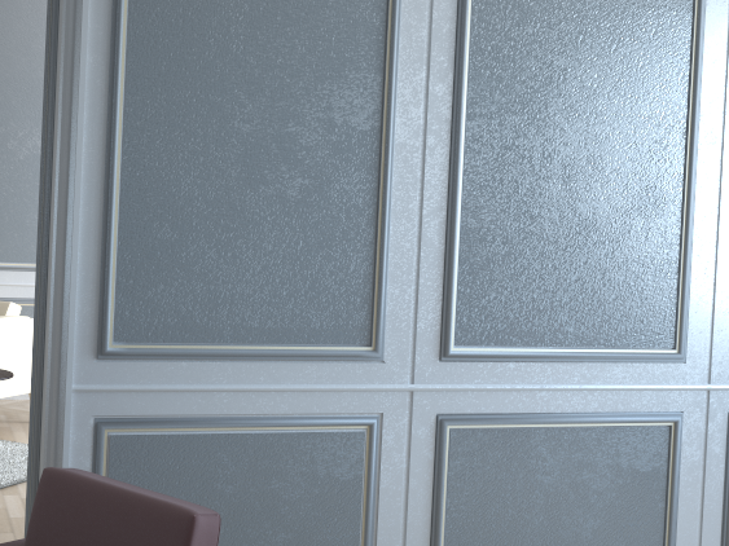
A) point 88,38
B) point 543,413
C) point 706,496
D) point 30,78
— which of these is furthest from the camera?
point 30,78

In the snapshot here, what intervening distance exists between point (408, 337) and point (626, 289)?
2.43 ft

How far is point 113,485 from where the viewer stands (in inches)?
84.2

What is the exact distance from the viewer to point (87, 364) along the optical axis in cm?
301

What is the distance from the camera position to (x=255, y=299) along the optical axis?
317 centimetres

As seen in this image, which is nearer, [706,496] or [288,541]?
[288,541]

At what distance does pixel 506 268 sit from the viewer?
11.3 ft

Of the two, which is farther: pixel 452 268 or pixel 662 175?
pixel 662 175

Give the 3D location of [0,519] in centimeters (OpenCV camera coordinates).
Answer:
(-131, 89, 407)

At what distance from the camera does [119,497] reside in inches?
82.9

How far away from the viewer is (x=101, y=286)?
3.00 m

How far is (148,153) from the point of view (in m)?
3.03

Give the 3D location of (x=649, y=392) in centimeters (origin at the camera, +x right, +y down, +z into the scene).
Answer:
(88, 37, 367)

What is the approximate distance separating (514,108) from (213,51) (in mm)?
930

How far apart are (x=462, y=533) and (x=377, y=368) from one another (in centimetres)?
58

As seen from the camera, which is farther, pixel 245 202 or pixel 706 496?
pixel 706 496

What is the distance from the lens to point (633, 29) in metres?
3.56

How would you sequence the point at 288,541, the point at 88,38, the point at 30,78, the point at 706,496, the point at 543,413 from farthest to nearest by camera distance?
the point at 30,78 → the point at 706,496 → the point at 543,413 → the point at 288,541 → the point at 88,38

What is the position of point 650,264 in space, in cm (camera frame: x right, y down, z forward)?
(88, -3, 364)

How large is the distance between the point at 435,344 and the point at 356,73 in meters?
0.82

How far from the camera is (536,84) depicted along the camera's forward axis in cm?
345

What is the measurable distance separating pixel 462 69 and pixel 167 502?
5.77 ft

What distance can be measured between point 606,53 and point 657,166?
0.39 meters
